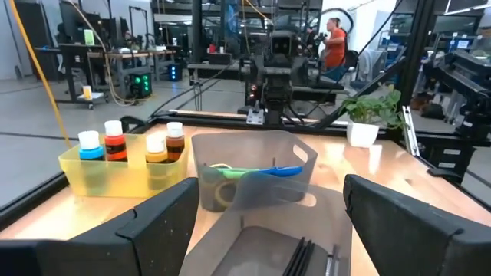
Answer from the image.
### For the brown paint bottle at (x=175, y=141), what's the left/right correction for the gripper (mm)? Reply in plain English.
Taken left-right from the claw, the brown paint bottle at (x=175, y=141) is located 141 mm left.

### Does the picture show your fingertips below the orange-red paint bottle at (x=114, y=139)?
Yes.

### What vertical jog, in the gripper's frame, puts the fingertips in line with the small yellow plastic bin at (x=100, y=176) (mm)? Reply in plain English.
In the end effector's frame, the vertical correction needed to align with the small yellow plastic bin at (x=100, y=176) is 131 mm down.

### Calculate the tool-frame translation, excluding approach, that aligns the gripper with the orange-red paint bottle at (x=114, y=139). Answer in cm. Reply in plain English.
To line the gripper up with the orange-red paint bottle at (x=114, y=139) in its own frame, it should move 25.3 cm left and 9.5 cm down.

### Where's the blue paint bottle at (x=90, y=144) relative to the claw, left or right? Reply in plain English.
From the hand's current position, the blue paint bottle at (x=90, y=144) is to the left.

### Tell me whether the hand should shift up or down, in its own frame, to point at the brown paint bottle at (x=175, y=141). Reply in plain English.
In the tool frame, pointing straight at the brown paint bottle at (x=175, y=141) requires the gripper to move down.

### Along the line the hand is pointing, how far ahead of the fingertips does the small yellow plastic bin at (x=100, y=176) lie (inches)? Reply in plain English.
The remaining forward travel before the fingers are even with the small yellow plastic bin at (x=100, y=176) is 9.9 in.

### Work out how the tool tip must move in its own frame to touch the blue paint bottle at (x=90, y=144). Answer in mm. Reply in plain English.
In the end effector's own frame, reaching the blue paint bottle at (x=90, y=144) takes a move of 262 mm left, 83 mm down and 270 mm forward.

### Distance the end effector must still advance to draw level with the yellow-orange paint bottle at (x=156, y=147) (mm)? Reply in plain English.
The remaining forward travel before the fingers are even with the yellow-orange paint bottle at (x=156, y=147) is 292 mm.

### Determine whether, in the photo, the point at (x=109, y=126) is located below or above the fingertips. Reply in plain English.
The point at (x=109, y=126) appears above the fingertips in the photo.

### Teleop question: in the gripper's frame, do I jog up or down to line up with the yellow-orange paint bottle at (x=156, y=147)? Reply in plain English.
For pointing at the yellow-orange paint bottle at (x=156, y=147), the required vertical shift in the tool frame is down.

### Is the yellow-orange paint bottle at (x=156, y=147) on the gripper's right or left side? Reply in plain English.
With respect to the fingers, the yellow-orange paint bottle at (x=156, y=147) is located on the left.

